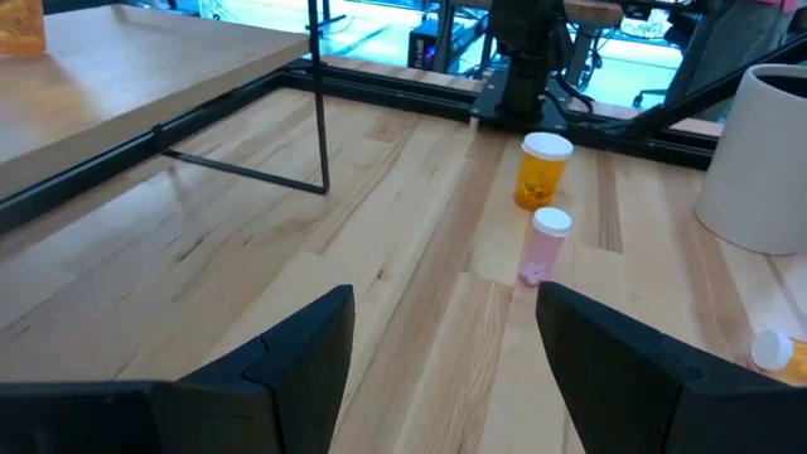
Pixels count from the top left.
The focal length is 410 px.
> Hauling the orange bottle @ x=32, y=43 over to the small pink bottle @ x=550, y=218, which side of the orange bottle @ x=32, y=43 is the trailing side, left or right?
left
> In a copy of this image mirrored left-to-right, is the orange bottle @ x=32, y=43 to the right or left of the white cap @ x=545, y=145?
right
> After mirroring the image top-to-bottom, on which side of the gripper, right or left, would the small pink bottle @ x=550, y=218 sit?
right
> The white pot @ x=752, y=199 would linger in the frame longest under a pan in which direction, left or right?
right
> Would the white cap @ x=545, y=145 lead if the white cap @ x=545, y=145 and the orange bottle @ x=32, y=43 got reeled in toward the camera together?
no
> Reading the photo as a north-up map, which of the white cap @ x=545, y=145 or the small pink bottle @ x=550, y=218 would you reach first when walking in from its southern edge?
the small pink bottle
